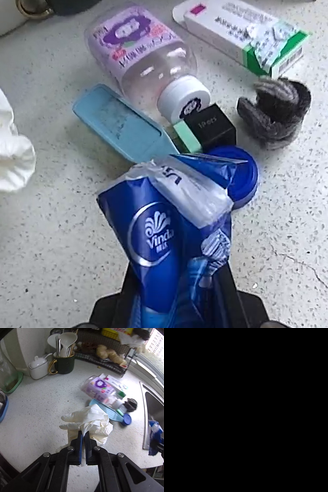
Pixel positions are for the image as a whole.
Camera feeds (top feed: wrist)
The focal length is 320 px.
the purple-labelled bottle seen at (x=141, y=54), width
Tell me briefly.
That'd be about 7.0 centimetres.
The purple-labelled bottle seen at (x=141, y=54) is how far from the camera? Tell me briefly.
Approximately 24.3 centimetres.
